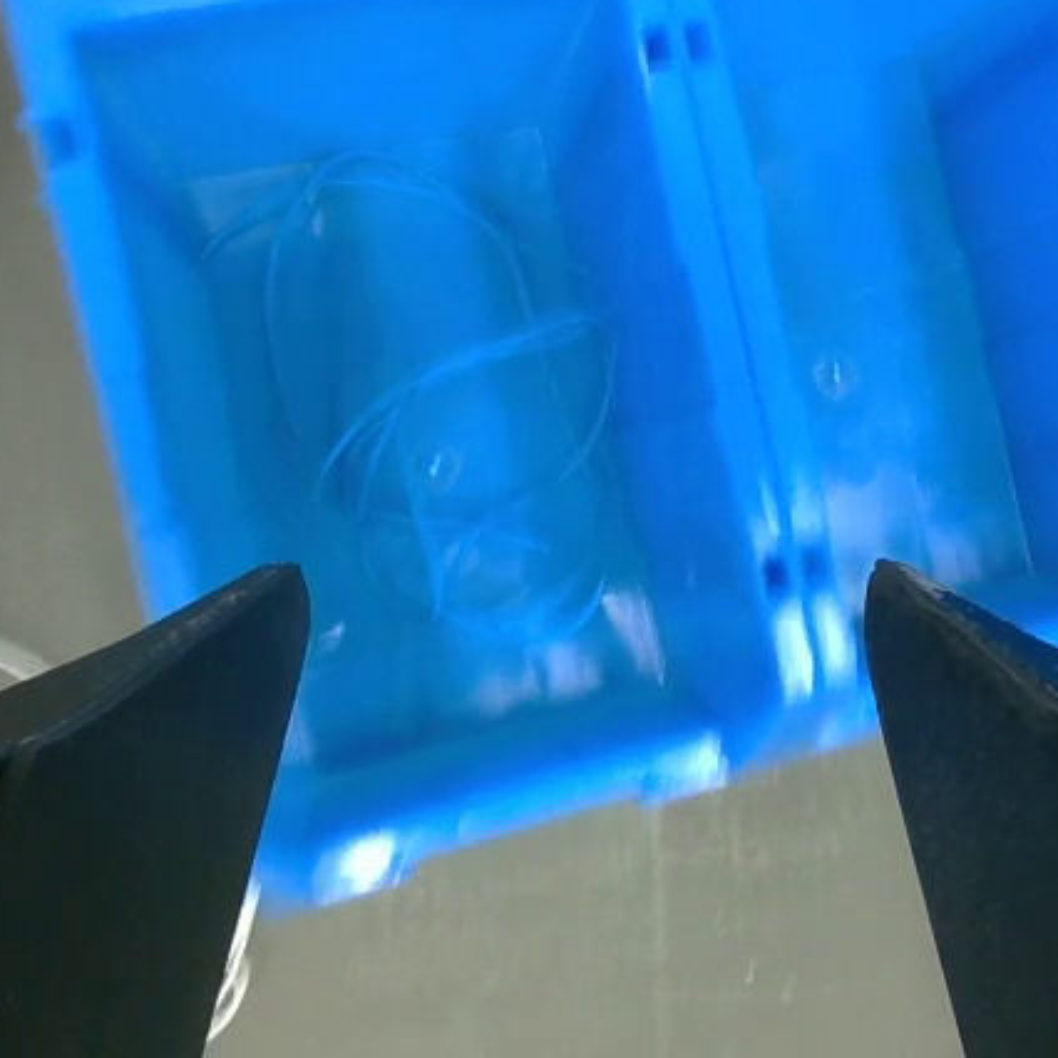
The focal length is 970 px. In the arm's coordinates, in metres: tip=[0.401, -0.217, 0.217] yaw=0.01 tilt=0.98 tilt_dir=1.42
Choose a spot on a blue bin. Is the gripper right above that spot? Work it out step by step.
Blue bin: at (378, 202)
Going straight down, the gripper lands at: (460, 567)
Offset right in the picture ≈ -0.030 m
Offset up in the picture ≈ 0.126 m
Picture right, in the arm's axes = (cos(yaw), sin(yaw)) = (cos(0.01), sin(0.01)) = (1.000, 0.010)
Picture up, in the arm's axes = (-sin(yaw), cos(yaw)) = (-0.010, 1.000)
Move = offset right × picture right + offset up × picture up = -0.030 × (1.000, 0.010) + 0.126 × (-0.010, 1.000) = (-0.031, 0.126) m
Target = tip + move = (0.401, -0.217) + (-0.031, 0.126) = (0.370, -0.091) m
Distance to move = √((-0.031)² + 0.126²) = 0.130 m
Lined up (within 0.02 m)? 0.130 ≥ 0.02, so no
